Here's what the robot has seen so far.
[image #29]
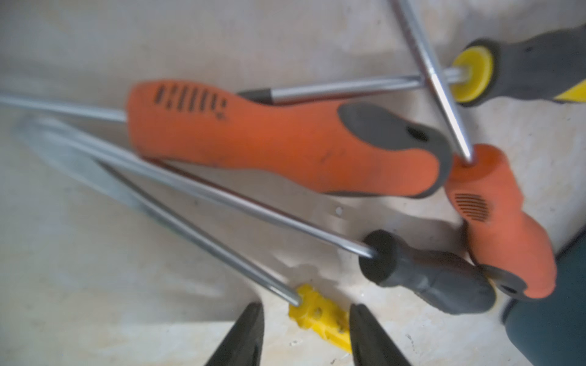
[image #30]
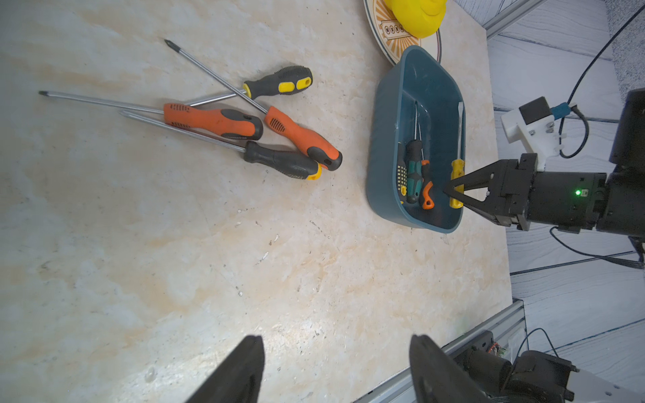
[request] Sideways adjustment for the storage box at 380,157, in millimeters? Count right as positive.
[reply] +70
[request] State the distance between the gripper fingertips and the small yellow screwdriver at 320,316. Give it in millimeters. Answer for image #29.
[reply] 10
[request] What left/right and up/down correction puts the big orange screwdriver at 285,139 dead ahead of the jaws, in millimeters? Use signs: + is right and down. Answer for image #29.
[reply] -3, -76
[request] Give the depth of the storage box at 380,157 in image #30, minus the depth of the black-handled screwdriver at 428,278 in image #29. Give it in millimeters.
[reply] 219
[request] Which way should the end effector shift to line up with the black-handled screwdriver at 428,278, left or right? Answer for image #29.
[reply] right
